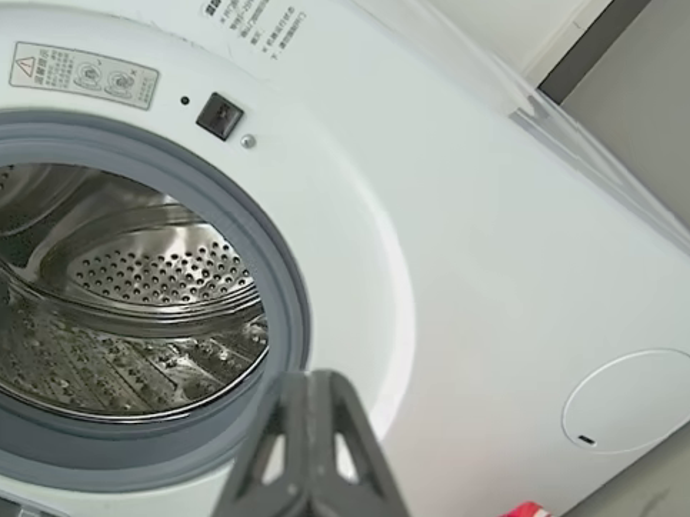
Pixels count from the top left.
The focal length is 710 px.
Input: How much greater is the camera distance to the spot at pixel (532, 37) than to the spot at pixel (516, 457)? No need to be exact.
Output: 42cm
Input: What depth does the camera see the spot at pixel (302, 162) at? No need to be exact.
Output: 46cm
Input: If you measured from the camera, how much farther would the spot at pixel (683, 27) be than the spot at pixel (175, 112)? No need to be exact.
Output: 49cm
